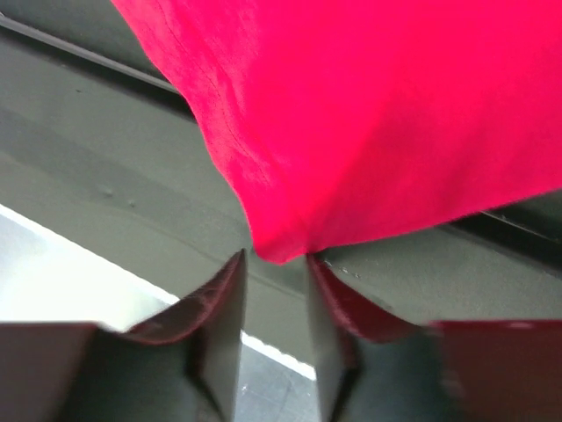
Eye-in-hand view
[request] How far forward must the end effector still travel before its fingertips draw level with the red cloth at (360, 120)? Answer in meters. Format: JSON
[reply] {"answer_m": 0.006}
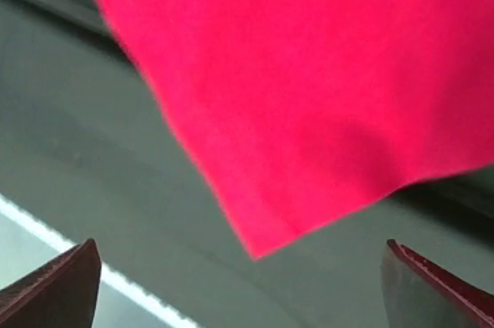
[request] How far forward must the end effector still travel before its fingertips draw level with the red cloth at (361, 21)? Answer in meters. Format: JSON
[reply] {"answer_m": 0.046}
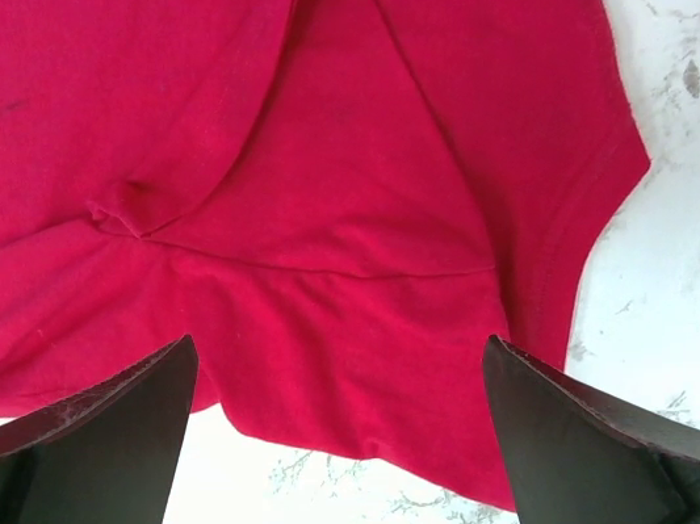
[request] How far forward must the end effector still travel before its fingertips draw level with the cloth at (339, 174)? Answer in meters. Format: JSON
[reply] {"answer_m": 0.110}
